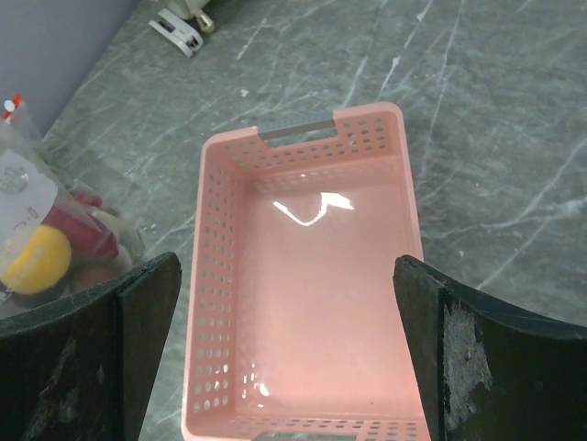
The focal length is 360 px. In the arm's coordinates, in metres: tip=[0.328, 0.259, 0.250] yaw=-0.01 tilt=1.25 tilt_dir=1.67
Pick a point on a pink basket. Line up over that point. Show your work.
Pink basket: pixel (296, 349)
Going straight down, the gripper lands at: (370, 313)
Gap right in the picture ≈ -0.078 m
Gap up in the picture ≈ -0.035 m
Picture right, in the arm's axes = (cos(yaw), sin(yaw)) = (cos(-0.01), sin(-0.01)) = (1.000, -0.010)
Picture up, in the arm's axes = (-sin(yaw), cos(yaw)) = (0.010, 1.000)
Move = gap right * picture right + gap up * picture up = -0.078 * (1.000, -0.010) + (-0.035) * (0.010, 1.000) = (-0.078, -0.034) m
Target = tip + move = (0.328, 0.259) + (-0.078, -0.034) = (0.250, 0.225) m
Distance to move = sqrt((-0.078)^2 + (-0.034)^2) = 0.085 m
Lined up before the move (within 0.02 m)? 0.085 >= 0.02, so no
